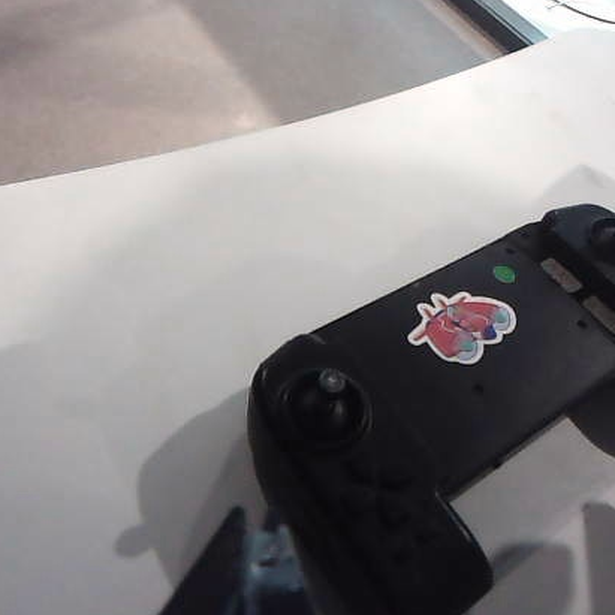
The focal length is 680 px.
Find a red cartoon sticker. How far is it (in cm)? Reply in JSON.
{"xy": [461, 323], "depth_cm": 28.5}
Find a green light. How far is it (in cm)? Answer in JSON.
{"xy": [505, 274], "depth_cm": 30.7}
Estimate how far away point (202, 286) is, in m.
0.307
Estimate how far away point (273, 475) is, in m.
0.239
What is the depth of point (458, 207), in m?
0.371
